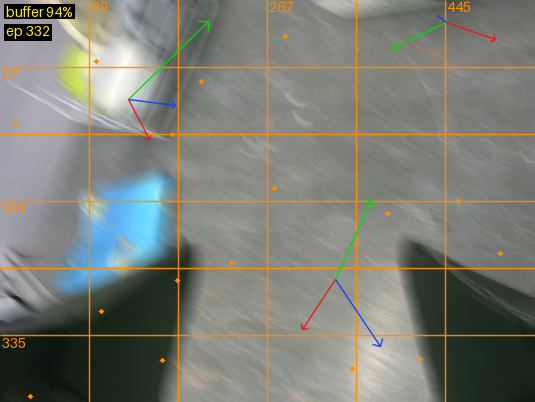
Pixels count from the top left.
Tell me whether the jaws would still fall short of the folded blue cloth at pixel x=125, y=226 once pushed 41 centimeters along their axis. no
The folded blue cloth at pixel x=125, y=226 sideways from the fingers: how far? 22.8 centimeters to the left
